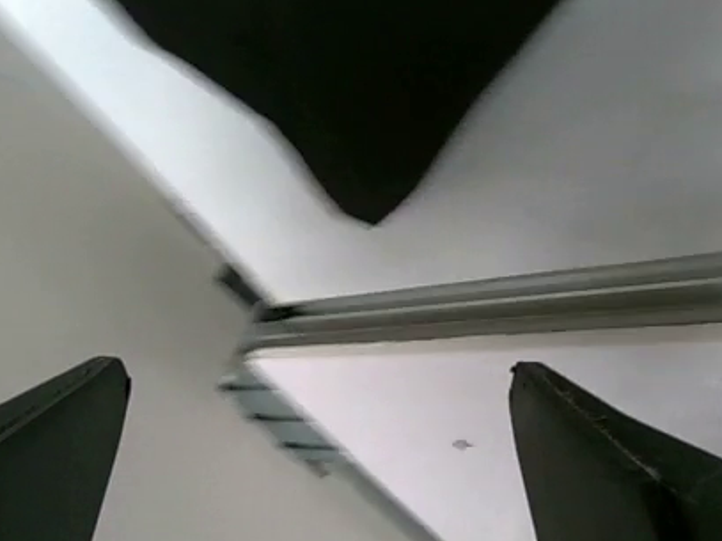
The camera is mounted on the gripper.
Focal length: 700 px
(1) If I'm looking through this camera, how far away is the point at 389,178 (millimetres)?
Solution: 183
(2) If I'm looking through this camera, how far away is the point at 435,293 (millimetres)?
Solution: 222
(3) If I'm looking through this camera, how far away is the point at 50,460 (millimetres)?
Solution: 112
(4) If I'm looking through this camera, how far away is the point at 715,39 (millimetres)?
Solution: 129
